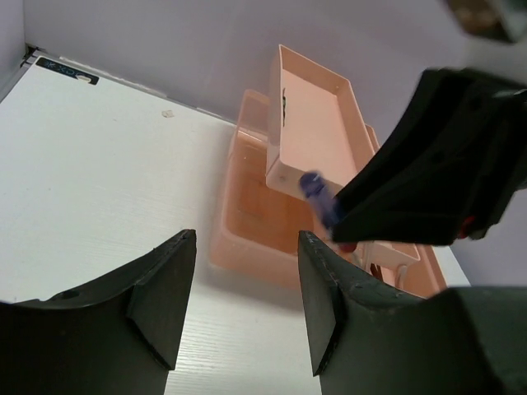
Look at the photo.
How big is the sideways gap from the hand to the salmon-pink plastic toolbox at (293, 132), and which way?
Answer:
Right by 6.0 cm.
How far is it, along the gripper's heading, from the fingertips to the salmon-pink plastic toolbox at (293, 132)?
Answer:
32.7 cm.
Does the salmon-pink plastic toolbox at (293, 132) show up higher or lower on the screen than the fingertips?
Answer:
Higher.
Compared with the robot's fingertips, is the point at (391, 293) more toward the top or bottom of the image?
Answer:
Bottom.
